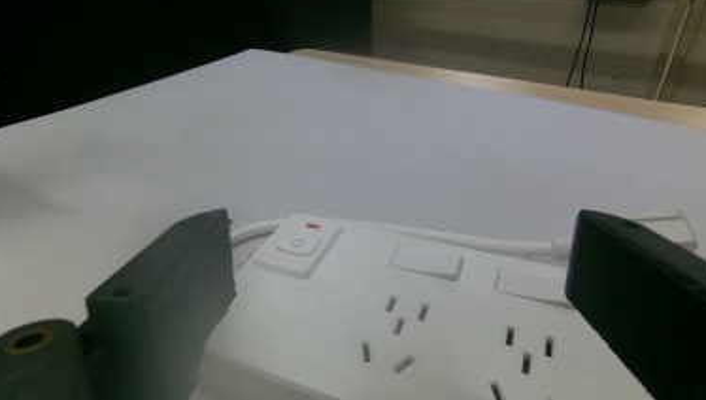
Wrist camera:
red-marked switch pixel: (x=299, y=242)
